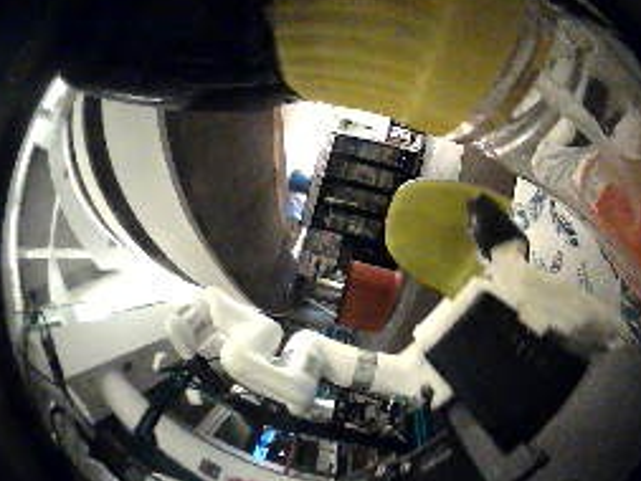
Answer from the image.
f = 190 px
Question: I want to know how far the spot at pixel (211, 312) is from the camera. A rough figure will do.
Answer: About 41 cm.

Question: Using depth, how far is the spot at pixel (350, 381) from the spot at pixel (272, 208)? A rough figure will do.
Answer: About 324 cm.

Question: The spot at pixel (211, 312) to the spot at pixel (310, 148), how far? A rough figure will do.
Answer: About 399 cm.

